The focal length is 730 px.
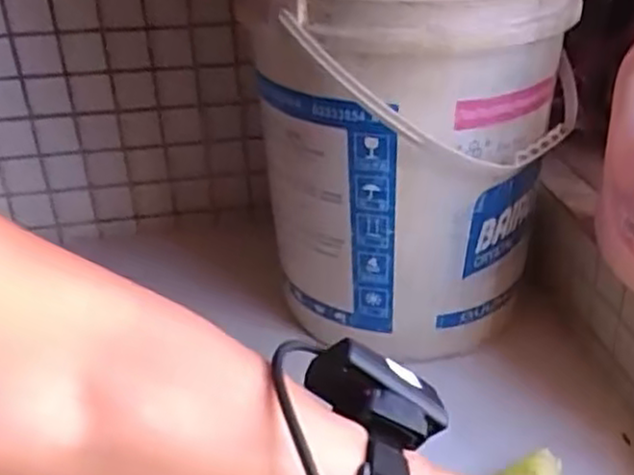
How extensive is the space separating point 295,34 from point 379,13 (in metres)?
0.071

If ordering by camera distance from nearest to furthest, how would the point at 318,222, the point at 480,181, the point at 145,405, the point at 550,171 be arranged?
1. the point at 145,405
2. the point at 480,181
3. the point at 318,222
4. the point at 550,171

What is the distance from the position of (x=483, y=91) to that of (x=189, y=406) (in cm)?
43.6

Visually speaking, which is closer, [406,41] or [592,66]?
[406,41]

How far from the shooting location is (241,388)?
283 millimetres

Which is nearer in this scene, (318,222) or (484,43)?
(484,43)

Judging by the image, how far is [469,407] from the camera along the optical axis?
29.34 inches

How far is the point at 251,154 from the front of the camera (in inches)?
38.85

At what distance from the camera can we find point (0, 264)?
233mm

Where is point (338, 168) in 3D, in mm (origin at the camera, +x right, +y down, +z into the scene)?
(20, -62, 658)

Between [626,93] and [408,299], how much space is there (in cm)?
28.5

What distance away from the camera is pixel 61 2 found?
0.856 metres

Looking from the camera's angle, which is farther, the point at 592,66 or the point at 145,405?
the point at 592,66

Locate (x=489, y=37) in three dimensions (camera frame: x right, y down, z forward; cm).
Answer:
(13.9, -16.1, 57.8)

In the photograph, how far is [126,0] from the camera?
0.878 metres

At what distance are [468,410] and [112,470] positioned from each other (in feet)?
1.770

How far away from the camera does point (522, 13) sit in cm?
58.0

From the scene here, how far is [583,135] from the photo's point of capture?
893 mm

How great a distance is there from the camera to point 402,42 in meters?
0.581

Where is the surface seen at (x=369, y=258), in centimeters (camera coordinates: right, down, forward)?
(5.1, 2.0, 69.9)

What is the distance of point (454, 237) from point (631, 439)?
24.8cm

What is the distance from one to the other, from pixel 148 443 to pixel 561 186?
2.187ft

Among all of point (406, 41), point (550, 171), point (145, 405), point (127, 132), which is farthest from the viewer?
point (127, 132)
